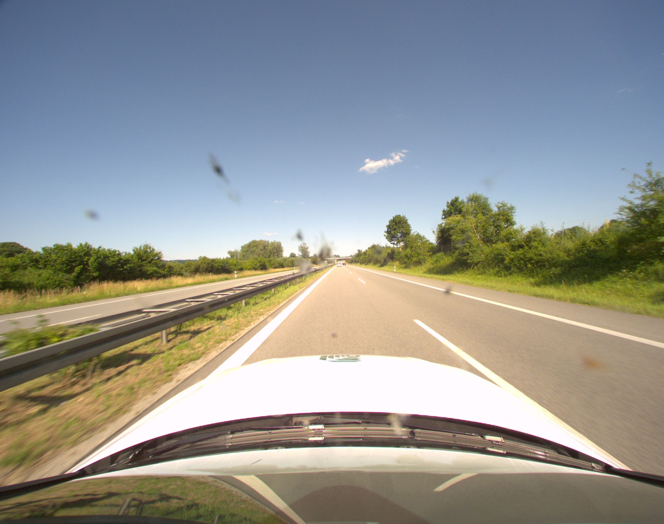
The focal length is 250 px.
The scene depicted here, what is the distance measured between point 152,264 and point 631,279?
43.9 metres

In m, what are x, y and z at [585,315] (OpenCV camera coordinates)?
(6.74, 1.47, 6.74)

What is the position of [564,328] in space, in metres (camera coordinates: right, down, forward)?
(5.00, 1.48, 5.46)

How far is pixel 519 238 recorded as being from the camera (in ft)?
59.2

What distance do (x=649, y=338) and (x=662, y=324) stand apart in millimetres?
1900

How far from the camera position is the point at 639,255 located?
1069cm

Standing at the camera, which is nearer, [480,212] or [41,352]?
[41,352]

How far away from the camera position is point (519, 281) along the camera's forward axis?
615 inches

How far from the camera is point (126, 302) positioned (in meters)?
13.1

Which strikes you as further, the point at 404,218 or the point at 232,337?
the point at 404,218

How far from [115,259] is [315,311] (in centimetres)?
2956

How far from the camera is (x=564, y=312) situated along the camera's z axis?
7075 mm

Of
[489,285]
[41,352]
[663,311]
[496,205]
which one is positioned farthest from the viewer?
[496,205]

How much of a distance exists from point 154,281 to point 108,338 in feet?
107

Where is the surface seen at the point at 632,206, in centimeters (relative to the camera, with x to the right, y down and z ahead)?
(1176, -211, 987)

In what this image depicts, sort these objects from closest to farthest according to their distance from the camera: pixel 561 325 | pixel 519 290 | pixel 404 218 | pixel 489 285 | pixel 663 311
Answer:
pixel 561 325
pixel 663 311
pixel 519 290
pixel 489 285
pixel 404 218

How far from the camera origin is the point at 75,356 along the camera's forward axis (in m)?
2.86

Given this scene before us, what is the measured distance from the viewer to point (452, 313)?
7.15 metres

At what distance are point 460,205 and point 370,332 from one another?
32899 mm

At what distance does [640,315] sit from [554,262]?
909 centimetres

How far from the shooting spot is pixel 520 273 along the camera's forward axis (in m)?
16.4

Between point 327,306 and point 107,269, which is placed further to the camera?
point 107,269

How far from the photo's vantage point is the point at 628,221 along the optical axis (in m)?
10.00
